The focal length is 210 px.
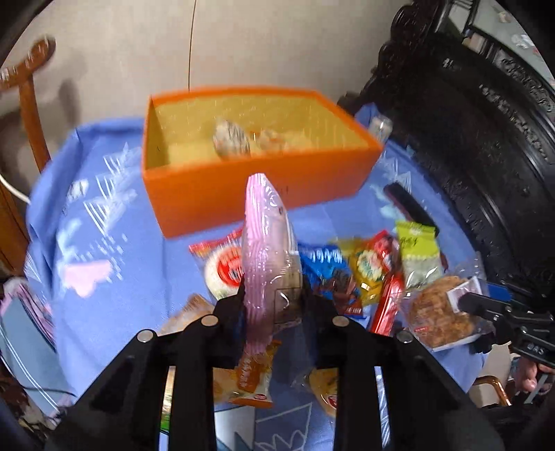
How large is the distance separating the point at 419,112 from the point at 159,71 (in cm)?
67.0

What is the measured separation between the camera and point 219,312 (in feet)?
0.274

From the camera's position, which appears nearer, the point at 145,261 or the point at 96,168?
the point at 145,261

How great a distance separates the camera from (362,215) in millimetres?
354

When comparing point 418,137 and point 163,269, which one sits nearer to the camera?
point 163,269

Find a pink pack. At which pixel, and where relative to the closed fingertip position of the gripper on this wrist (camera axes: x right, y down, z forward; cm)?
(267, 250), offset (-0.3, -2.6, -4.6)

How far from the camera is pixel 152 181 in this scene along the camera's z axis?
172 mm

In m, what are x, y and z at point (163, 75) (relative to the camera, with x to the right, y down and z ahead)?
(-0.237, -0.328, 0.321)

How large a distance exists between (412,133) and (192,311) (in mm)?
650

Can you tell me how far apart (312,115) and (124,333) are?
0.511 metres

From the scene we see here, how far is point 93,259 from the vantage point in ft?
0.703

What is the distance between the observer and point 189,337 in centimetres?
6.6

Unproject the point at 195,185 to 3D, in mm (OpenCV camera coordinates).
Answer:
(-80, -43, 202)

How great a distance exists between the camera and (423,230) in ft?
0.853

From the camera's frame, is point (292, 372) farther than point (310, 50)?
No

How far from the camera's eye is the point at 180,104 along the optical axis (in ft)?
0.976

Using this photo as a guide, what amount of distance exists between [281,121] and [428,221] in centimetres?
39.7

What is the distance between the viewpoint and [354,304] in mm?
217
